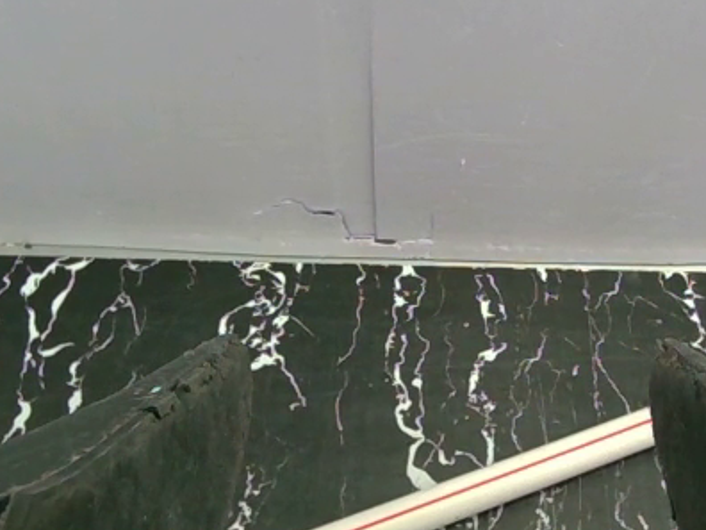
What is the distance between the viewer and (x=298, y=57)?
1.589 feet

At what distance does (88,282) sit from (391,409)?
0.829ft

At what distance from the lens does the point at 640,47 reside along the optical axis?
0.45 meters

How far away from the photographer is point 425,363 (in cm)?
55.0

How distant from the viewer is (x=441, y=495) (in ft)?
1.53

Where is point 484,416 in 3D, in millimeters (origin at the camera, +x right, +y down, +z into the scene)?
(91, 104, 523)

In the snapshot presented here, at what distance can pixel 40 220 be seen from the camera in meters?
0.63

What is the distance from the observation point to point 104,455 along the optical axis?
94 millimetres

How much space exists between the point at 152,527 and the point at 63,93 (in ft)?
1.55

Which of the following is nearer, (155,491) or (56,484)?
(56,484)

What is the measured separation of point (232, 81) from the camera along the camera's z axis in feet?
1.65

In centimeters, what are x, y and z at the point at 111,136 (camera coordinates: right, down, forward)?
(-16.2, -8.8, 55.2)

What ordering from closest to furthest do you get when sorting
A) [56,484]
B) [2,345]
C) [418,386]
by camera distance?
1. [56,484]
2. [418,386]
3. [2,345]

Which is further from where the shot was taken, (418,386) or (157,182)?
(157,182)

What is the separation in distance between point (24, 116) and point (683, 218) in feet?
1.56

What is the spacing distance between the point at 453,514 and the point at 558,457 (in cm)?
7.5

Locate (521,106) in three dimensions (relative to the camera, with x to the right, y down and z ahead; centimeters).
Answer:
(11.1, -10.4, 49.5)

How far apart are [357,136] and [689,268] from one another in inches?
11.08

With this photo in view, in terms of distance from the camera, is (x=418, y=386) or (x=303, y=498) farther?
(x=418, y=386)

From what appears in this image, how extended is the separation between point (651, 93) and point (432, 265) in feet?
0.69

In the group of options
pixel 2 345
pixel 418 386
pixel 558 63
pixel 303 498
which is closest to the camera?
pixel 558 63

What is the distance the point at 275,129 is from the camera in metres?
0.53

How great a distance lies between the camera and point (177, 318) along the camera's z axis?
58.7cm
